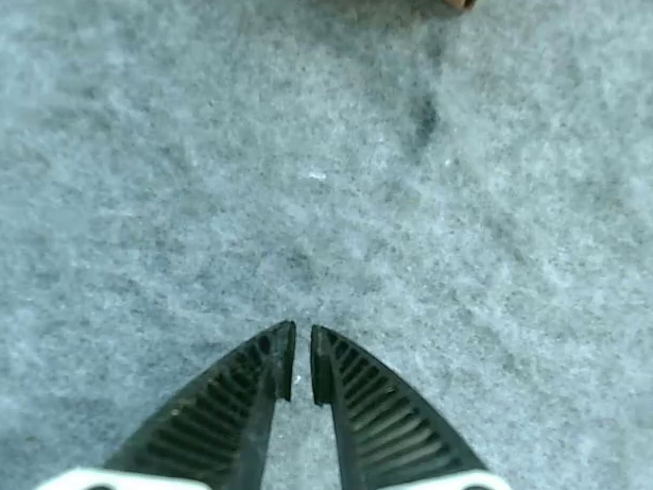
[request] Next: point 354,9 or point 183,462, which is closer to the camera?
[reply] point 183,462
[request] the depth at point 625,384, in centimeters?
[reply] 14.2 cm
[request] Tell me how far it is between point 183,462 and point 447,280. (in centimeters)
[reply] 8.7 cm
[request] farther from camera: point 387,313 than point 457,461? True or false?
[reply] true
